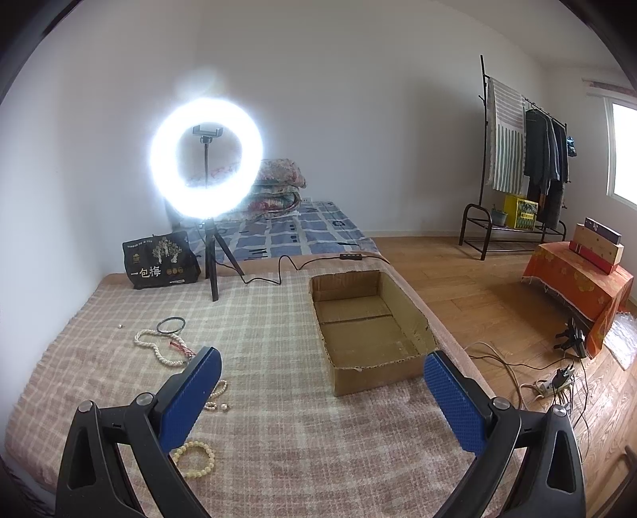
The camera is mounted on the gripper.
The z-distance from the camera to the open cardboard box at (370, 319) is 47.6 cm.
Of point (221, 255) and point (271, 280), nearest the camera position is point (271, 280).
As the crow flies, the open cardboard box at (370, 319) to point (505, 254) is 192.1 cm.
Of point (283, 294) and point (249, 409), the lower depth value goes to point (249, 409).
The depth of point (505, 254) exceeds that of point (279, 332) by 121.1 cm.
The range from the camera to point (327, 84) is 136.6 cm.
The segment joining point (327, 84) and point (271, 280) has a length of 159.1 cm.
